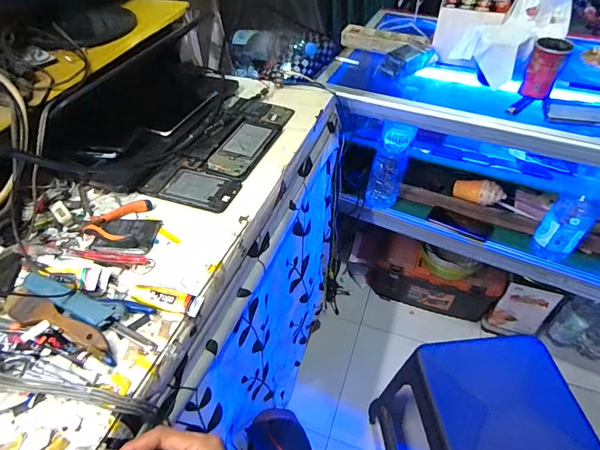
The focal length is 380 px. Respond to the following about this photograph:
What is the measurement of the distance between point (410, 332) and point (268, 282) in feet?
2.977

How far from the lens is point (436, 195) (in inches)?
43.27

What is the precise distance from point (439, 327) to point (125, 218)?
3.993 feet

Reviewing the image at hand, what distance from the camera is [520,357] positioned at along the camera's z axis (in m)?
0.799

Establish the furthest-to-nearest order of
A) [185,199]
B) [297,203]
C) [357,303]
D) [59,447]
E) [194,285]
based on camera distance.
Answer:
[357,303] > [297,203] > [185,199] > [194,285] > [59,447]

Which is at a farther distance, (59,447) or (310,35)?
(310,35)

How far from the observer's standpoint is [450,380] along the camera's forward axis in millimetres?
778

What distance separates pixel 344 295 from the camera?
4.842 ft

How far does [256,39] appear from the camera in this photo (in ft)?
4.081

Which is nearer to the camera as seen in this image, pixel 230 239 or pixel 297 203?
pixel 230 239

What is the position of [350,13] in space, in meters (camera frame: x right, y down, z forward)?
(0.165, -0.706, 1.307)

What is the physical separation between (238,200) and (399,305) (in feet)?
3.440

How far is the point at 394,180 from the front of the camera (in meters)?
1.057

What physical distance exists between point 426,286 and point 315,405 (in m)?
0.545

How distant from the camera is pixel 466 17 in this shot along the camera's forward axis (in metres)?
0.875

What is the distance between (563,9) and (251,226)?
2.889 feet

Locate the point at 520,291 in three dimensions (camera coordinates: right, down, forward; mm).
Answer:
(672, 206, 1182)

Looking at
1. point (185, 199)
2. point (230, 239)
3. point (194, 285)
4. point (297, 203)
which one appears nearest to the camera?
point (194, 285)

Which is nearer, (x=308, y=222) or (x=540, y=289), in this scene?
(x=308, y=222)

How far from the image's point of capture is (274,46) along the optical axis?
124.0 cm

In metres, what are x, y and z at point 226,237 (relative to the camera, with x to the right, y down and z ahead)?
(-0.103, 0.019, 0.526)

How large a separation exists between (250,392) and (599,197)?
33.94 inches

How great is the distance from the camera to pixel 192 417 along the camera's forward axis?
0.498 meters
